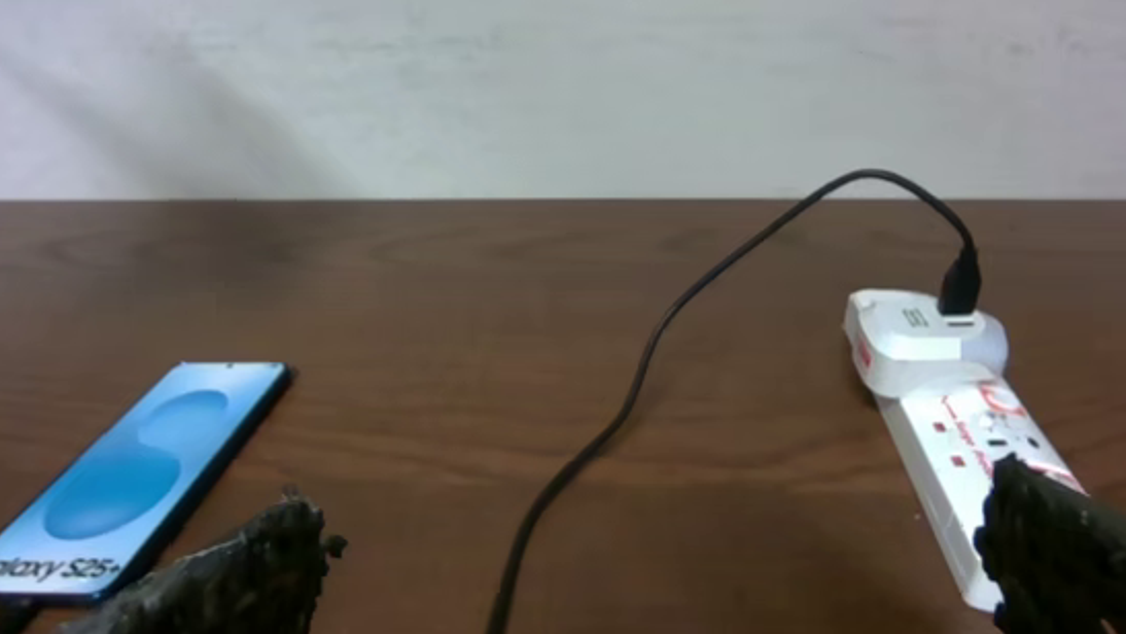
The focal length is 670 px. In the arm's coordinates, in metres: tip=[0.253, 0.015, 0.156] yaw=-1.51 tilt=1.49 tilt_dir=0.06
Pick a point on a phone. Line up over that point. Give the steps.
Phone: at (85, 540)
Spot straight below the gripper: below the picture
Offset right in the picture ~ -0.236 m
Offset up in the picture ~ 0.133 m
Picture right, in the arm's axes = (cos(yaw), sin(yaw)) = (cos(-1.51), sin(-1.51)) = (0.061, -0.998)
Picture up, in the arm's axes = (-sin(yaw), cos(yaw)) = (0.998, 0.061)
Move = offset right * picture right + offset up * picture up = -0.236 * (0.061, -0.998) + 0.133 * (0.998, 0.061) = (0.118, 0.244) m
Goal = tip + move = (0.253, 0.015) + (0.118, 0.244) = (0.371, 0.259) m
Distance to move = sqrt(0.118**2 + 0.244**2) = 0.271 m
Lined up already (within 0.02 m)? 0.271 >= 0.02, so no
